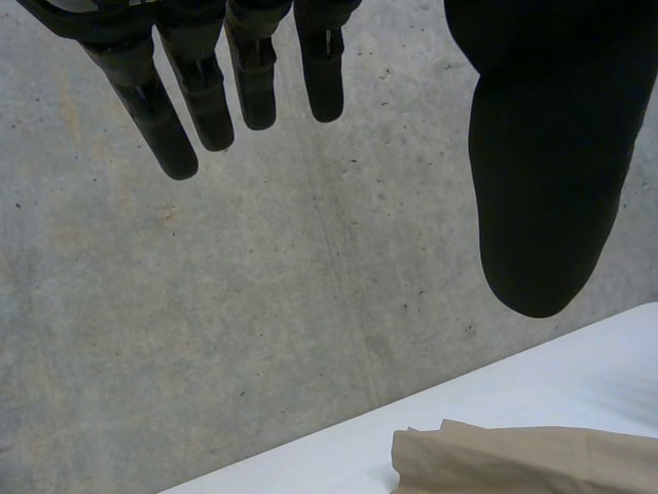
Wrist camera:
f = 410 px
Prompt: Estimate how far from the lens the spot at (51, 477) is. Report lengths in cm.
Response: 57.0 centimetres

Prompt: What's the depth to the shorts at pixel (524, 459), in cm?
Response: 39.9 centimetres

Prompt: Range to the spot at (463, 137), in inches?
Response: 30.2 inches

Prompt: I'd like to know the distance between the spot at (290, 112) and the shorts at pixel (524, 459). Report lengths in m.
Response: 0.587 metres

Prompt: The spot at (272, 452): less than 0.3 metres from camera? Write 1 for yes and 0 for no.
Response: 0

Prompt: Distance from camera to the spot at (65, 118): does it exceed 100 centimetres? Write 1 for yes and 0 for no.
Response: 0

